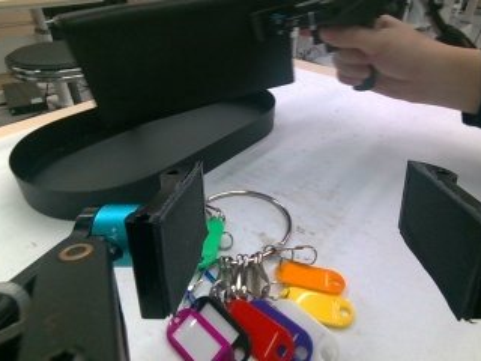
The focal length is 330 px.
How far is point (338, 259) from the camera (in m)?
0.243
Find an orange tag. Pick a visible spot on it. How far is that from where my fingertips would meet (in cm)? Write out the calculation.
Where the fingertips would meet: at (303, 202), depth ≈ 11.4 cm
Orange tag: at (316, 279), depth ≈ 22.1 cm
Forward = object depth − fingertip depth = 22.1 − 11.4 = 10.7 cm
Right of the fingertips ≈ 1.8 cm
Down from the fingertips ≈ 5.9 cm
Straight-line distance = √(forward² + right² + down²) = √(10.7² + 1.8² + 5.9²) = 12.4 cm
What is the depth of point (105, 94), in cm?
29.4
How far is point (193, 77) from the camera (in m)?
0.307
